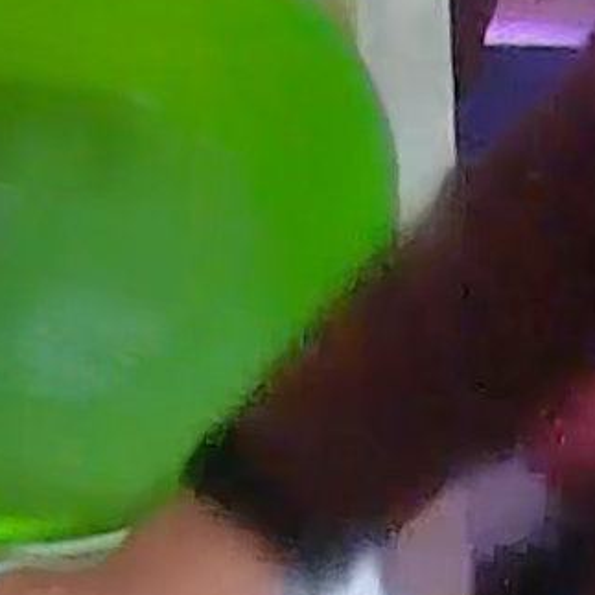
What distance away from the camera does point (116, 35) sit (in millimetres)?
714

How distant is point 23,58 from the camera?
2.353 feet

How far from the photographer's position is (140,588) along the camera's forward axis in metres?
0.384

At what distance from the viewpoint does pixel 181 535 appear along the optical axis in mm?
388

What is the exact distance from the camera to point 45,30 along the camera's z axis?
0.705 metres
